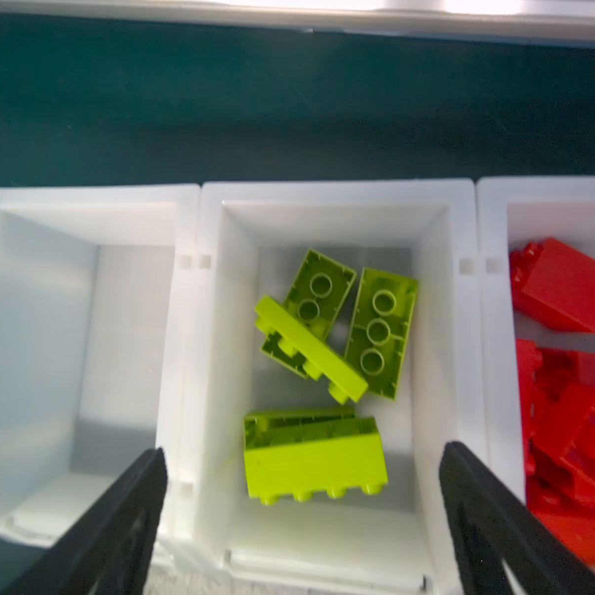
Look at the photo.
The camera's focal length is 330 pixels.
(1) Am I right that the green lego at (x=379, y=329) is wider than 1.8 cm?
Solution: Yes.
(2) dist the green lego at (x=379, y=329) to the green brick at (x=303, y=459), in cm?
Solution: Approximately 7.5 cm.
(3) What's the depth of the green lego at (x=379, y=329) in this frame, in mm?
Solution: About 184 mm from the camera.
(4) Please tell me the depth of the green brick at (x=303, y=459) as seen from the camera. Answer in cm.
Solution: It's 15.4 cm away.
